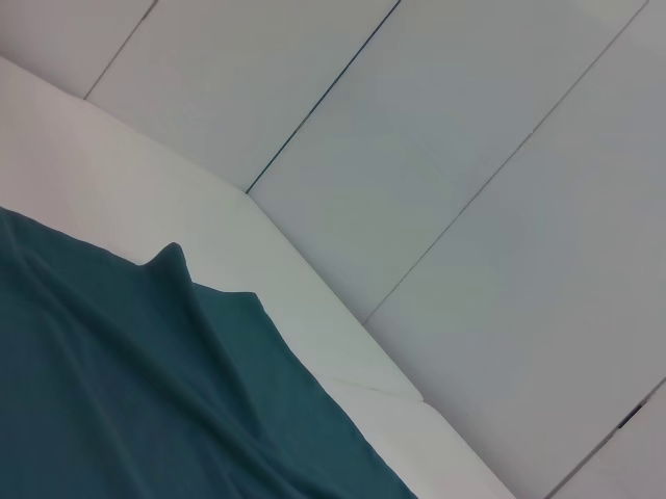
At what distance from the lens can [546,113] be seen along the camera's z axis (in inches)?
39.74

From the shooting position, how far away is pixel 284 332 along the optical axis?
74.7 centimetres

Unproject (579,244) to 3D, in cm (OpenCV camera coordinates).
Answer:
(37.0, -1.4, 93.4)

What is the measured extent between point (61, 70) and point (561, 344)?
832mm

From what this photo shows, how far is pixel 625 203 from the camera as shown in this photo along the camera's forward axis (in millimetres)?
914

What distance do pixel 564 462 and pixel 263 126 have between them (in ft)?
2.576

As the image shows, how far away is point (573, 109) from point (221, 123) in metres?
0.605

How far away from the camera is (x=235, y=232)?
98.0 centimetres

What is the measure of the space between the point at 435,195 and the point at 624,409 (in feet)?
1.435

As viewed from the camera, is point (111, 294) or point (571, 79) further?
point (571, 79)

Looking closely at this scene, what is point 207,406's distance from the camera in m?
0.450

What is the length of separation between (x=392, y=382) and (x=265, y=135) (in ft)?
1.913

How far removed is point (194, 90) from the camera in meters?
1.101

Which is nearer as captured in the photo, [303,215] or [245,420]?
[245,420]

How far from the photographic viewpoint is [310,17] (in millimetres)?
1147

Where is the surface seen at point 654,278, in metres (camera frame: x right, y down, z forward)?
(0.446, 0.032, 0.872)

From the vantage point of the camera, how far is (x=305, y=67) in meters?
1.207

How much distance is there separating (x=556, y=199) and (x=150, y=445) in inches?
30.12

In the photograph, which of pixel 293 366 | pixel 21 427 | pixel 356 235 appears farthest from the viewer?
pixel 356 235

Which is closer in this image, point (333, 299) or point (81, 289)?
point (81, 289)

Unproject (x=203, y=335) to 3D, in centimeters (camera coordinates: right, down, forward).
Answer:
(-10.6, 7.0, 54.9)

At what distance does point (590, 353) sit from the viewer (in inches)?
35.04

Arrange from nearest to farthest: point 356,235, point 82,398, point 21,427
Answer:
point 21,427
point 82,398
point 356,235
